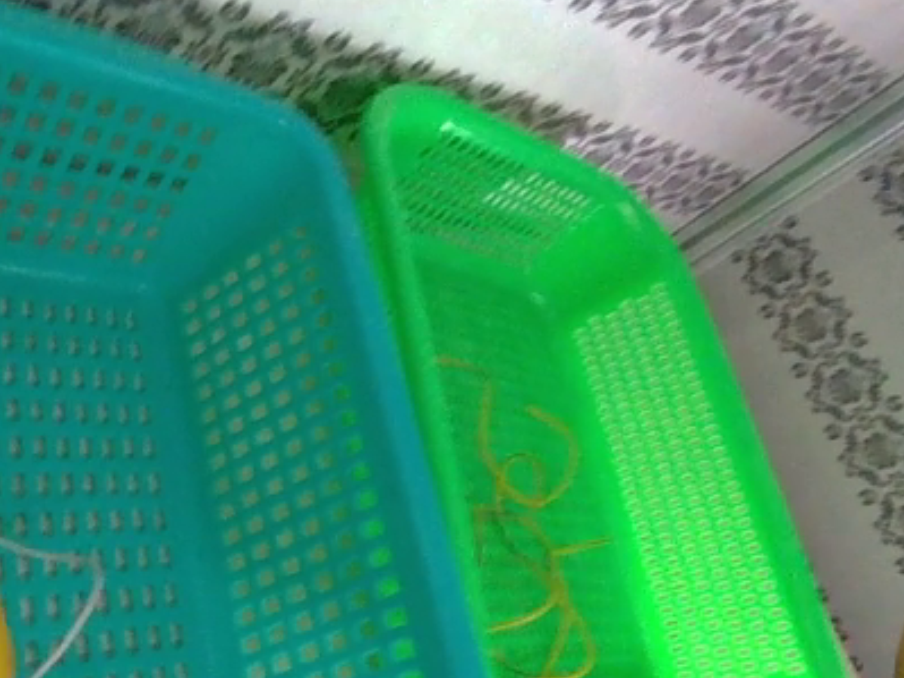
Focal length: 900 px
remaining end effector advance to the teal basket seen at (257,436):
0.227 m
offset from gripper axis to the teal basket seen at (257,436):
left: 0.077 m, then down: 0.131 m
